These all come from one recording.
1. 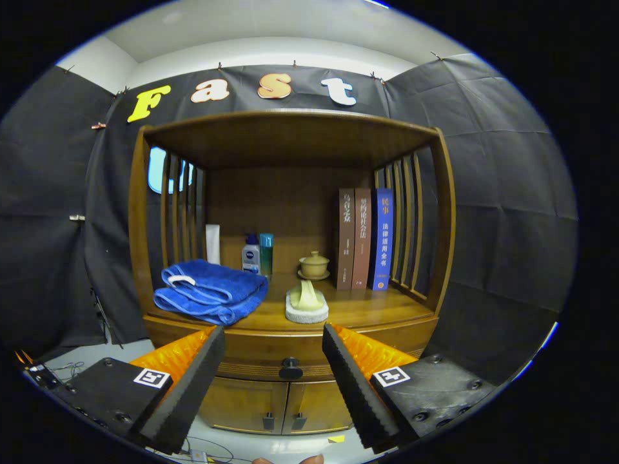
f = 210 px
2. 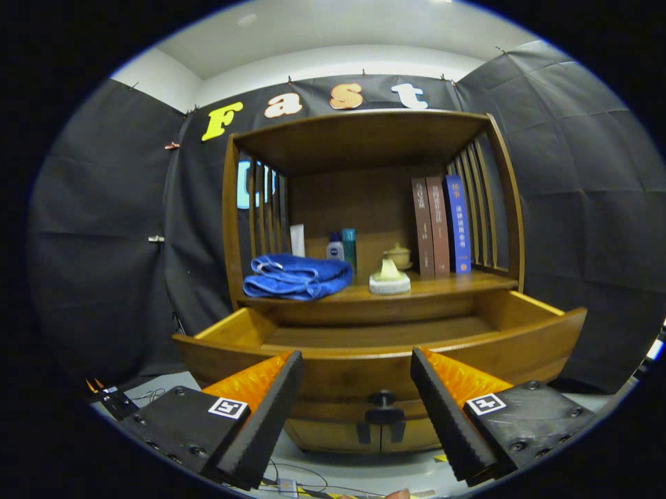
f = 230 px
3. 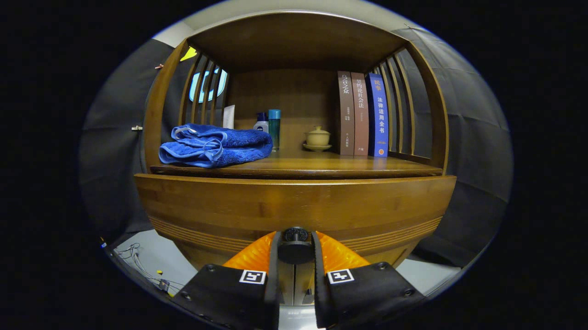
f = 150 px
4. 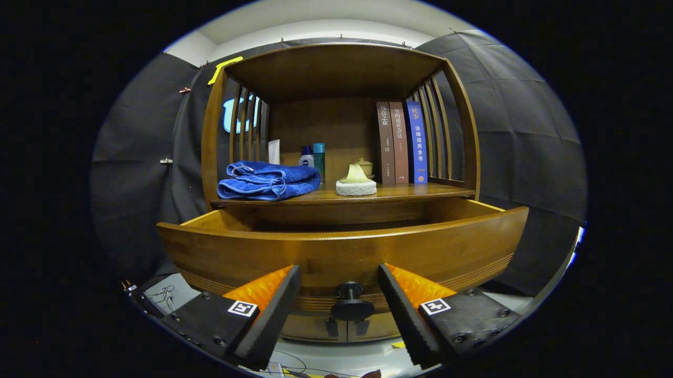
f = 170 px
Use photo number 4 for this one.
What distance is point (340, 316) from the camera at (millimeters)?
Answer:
Approximately 99mm.
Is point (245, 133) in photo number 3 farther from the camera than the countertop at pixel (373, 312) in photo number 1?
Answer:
No.
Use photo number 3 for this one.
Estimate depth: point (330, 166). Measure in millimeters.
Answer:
Approximately 199mm.
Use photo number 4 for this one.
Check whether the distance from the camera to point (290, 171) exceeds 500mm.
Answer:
No.
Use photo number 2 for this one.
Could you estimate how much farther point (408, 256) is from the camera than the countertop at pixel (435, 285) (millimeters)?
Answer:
Approximately 202mm.
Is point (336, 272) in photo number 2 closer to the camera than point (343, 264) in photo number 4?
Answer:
No.
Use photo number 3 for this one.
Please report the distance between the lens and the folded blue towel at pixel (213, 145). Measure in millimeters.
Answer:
Approximately 191mm.
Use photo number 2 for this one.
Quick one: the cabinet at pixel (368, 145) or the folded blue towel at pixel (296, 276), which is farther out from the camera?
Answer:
The cabinet.
